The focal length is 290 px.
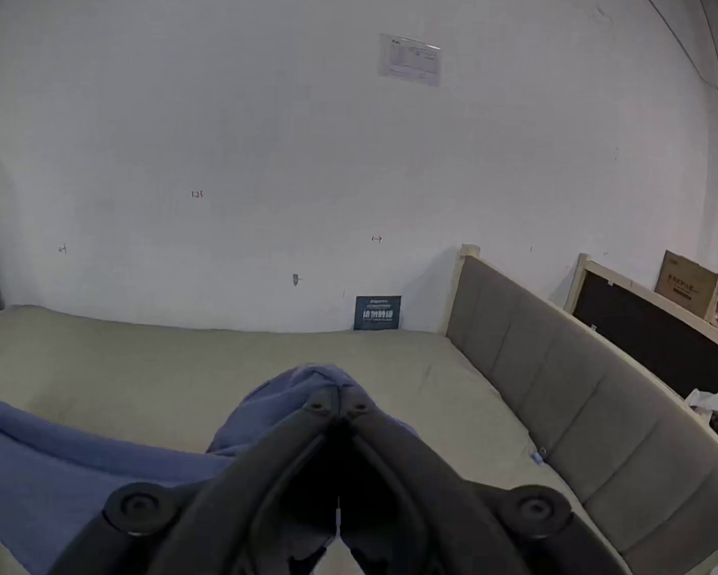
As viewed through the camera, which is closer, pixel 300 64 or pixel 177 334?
pixel 300 64

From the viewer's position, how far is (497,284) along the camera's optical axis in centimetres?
80.9

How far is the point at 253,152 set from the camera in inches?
30.91

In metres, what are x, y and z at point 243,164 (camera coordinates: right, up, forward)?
(-0.356, 0.378, 0.791)

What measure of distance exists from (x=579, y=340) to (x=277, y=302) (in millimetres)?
911

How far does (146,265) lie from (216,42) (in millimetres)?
794

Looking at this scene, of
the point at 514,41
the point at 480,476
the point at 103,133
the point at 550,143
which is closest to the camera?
the point at 480,476

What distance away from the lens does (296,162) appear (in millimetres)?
828

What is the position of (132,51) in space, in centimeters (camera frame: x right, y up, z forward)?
(-74.2, 76.3, 52.1)

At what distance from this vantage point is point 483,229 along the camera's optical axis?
3.495 ft

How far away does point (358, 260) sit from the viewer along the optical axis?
1004 mm

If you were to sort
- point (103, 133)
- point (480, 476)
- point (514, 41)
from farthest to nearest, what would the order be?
point (514, 41) → point (103, 133) → point (480, 476)

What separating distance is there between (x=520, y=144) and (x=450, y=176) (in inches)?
14.63

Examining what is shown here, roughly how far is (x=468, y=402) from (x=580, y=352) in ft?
1.05

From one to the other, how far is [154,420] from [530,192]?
4.923 ft

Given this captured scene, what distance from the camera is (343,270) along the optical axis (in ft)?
3.30

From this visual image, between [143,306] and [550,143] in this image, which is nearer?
[143,306]

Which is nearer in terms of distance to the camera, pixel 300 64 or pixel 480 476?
pixel 480 476

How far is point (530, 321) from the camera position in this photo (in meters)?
0.66

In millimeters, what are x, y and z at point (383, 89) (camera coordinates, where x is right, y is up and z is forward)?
(87, 637, 786)

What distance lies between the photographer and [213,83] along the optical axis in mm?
661

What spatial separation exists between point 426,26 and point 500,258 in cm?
96.0

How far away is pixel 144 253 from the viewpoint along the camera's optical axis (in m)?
0.81
